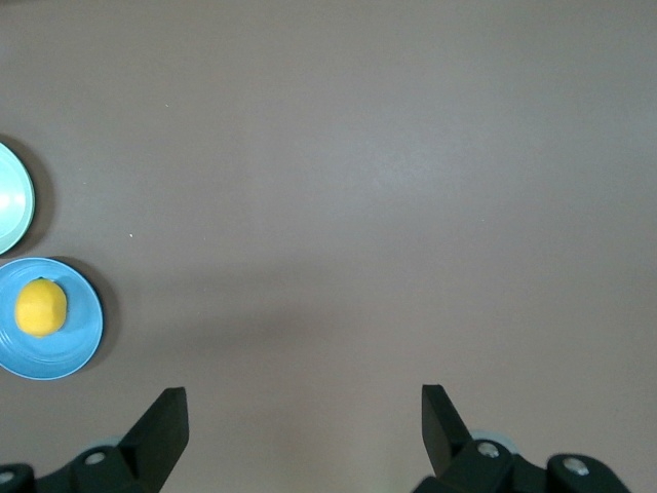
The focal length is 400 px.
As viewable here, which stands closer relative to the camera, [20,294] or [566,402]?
[20,294]

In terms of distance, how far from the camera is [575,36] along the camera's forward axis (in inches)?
23.27

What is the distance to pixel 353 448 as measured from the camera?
0.67 m

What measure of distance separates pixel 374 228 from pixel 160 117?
37.3 cm

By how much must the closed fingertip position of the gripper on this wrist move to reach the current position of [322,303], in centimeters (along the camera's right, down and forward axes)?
(-0.2, 2.9, 47.6)

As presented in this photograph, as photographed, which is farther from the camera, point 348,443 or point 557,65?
point 348,443

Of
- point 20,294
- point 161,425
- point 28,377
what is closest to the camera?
point 161,425

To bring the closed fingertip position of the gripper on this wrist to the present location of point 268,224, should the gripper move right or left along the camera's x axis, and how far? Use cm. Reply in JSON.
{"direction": "left", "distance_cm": 8.8}

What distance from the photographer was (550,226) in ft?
2.04

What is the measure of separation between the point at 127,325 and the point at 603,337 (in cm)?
77.7

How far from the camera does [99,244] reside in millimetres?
634

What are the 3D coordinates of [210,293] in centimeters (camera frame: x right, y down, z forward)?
(-19.4, 7.3, 64.0)

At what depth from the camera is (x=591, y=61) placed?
0.59 metres

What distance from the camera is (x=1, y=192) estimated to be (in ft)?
2.04

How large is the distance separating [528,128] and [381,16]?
0.28 m

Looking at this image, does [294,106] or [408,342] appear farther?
[408,342]

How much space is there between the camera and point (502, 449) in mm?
104

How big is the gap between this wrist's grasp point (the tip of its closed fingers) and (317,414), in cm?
54.2

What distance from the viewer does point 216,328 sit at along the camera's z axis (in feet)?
2.12

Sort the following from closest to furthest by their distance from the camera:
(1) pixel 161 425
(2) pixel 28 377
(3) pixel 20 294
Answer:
(1) pixel 161 425
(3) pixel 20 294
(2) pixel 28 377

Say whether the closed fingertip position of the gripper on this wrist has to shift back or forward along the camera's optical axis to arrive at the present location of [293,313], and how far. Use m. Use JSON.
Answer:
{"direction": "forward", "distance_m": 0.478}

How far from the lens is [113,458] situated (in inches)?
4.06

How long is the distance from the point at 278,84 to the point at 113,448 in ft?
1.91

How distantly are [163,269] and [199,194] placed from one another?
0.443 ft

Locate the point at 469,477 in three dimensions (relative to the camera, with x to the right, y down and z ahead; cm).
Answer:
(3.3, 5.4, 9.3)

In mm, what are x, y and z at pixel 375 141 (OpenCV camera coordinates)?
(68, -164, 611)

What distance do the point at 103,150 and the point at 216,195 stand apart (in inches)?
7.48
